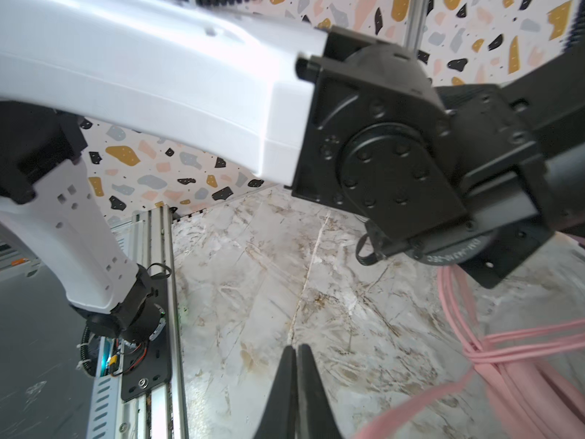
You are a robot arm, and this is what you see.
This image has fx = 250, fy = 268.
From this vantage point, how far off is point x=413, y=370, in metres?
approx. 0.357 m
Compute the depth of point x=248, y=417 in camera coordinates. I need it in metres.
approx. 0.346 m
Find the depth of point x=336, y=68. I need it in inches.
approx. 3.5 in
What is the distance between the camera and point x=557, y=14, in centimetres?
approx. 38.9 cm
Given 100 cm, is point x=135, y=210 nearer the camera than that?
yes
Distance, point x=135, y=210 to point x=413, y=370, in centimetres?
approx. 68.6 cm
